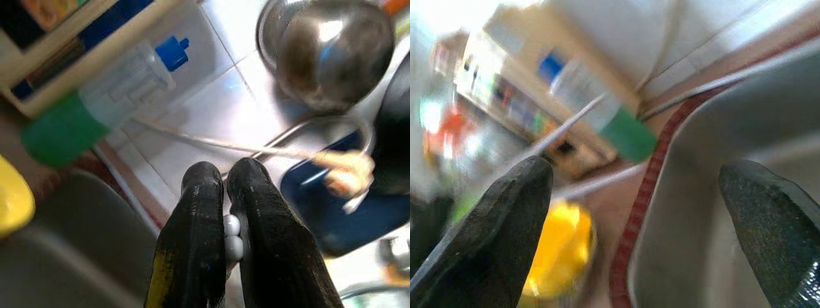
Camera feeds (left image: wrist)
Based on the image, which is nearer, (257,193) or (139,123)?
(257,193)

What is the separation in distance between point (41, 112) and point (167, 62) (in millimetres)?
144

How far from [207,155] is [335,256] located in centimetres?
39.9

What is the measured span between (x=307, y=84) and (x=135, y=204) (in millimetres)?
332

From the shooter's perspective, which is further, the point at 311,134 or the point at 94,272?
the point at 311,134

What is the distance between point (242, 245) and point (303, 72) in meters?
0.362

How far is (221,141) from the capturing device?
0.465m

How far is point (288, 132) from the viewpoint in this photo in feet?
1.647

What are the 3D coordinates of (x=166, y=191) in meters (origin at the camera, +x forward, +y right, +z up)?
(0.522, -0.082, -0.076)

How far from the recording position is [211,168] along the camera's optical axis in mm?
94

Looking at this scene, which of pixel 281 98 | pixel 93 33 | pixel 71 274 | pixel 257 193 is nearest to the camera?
pixel 257 193

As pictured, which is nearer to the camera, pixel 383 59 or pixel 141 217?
pixel 383 59

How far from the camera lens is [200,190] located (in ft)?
0.246

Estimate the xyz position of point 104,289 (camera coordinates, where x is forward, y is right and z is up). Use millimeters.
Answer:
(456, -183, -244)

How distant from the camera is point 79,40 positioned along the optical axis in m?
0.246

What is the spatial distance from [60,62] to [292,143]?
0.421 meters

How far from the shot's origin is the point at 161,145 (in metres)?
0.487

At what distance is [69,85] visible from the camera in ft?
0.854

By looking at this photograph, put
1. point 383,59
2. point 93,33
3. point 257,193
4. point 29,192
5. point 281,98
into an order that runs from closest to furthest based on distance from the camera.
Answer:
point 257,193
point 29,192
point 93,33
point 383,59
point 281,98

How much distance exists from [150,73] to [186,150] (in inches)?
9.84

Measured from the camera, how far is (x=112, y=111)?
0.886 feet

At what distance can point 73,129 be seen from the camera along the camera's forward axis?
0.268 m

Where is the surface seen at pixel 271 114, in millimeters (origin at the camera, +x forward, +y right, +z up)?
(504, 128, 78)
